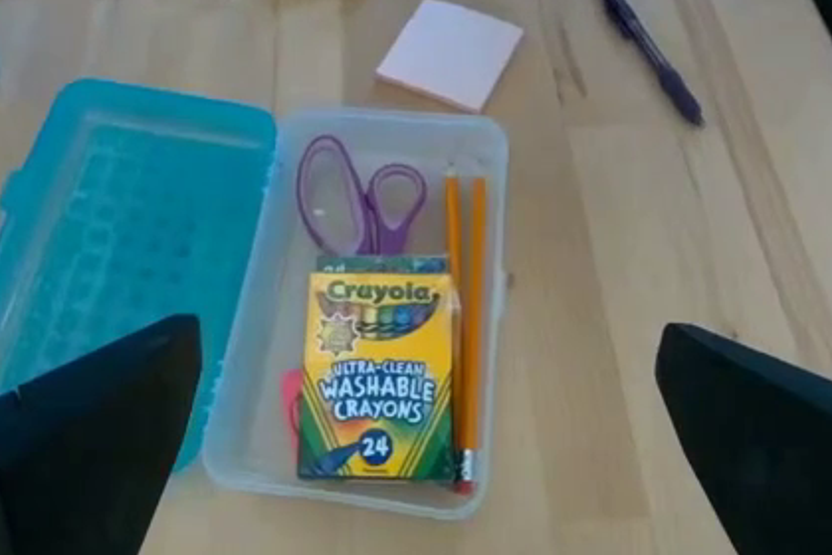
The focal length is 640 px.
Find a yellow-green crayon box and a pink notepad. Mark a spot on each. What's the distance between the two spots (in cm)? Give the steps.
Yellow-green crayon box: at (377, 421), depth ≈ 29.0 cm
Pink notepad: at (452, 48), depth ≈ 43.5 cm
Offset in the image plane ≈ 21.8 cm
Depth offset = 43.5 - 29.0 = 14.5 cm
Distance = √(offset in the image plane² + depth offset²) = √(21.8² + 14.5²) = 26.2 cm
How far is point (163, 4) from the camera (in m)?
0.48
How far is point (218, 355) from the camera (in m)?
0.34
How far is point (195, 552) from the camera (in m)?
0.31
